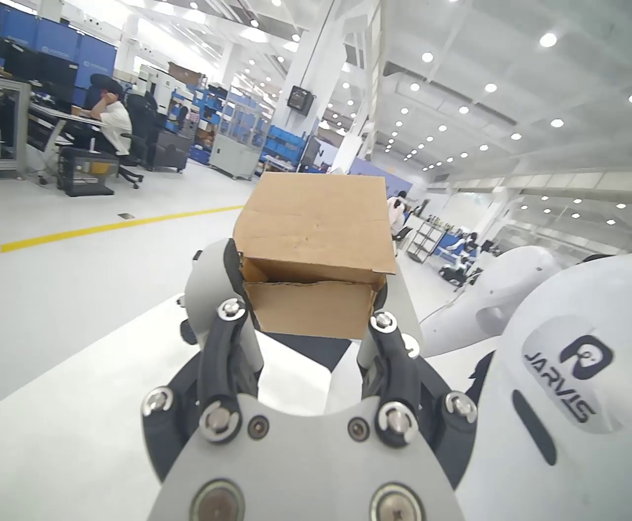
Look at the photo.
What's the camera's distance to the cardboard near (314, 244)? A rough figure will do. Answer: Depth: 0.11 m.
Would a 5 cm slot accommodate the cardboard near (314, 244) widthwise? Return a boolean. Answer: false
